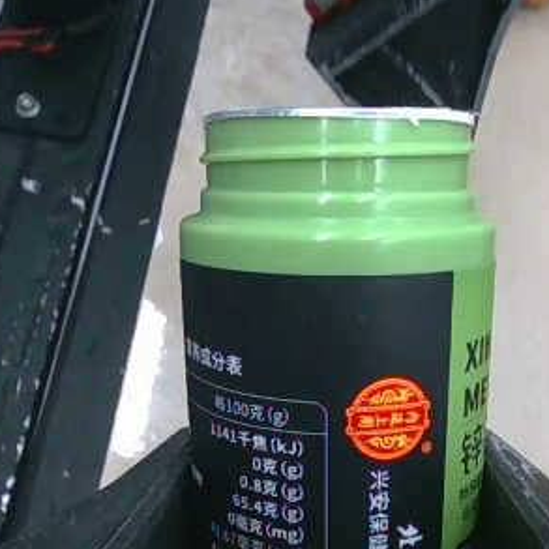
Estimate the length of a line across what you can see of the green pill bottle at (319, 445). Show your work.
Physical size ≈ 4.5 cm
Edges: (192, 445), (482, 445)
Size in pixels = 482 - 192 = 290 px
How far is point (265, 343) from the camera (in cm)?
9.9
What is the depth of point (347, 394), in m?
0.099
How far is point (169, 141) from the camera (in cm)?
44.9
